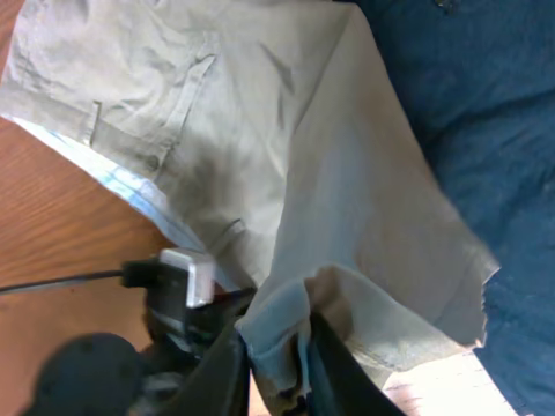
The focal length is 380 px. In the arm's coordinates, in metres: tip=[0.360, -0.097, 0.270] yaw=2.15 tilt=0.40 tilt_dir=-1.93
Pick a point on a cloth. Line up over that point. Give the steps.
Cloth: at (517, 73)
Spot straight below the gripper: (344, 212)
Gap right in the image ≈ 0.133 m
Gap up in the image ≈ 0.117 m
Image right, in the arm's axes = (cos(yaw), sin(yaw)) = (cos(2.15), sin(2.15)) = (-0.547, 0.837)
Image up, in the arm's axes = (-sin(yaw), cos(yaw)) = (-0.837, -0.547)
Move = gap right · image right + gap up · image up = 0.133 · (-0.547, 0.837) + 0.117 · (-0.837, -0.547) = (-0.171, 0.047) m
Target = tip + move = (0.360, -0.097) + (-0.171, 0.047) = (0.189, -0.050) m
Distance to move = √((-0.171)² + 0.047²) = 0.177 m
Lined up before moving (within 0.02 m)? 0.177 ≥ 0.02, so no
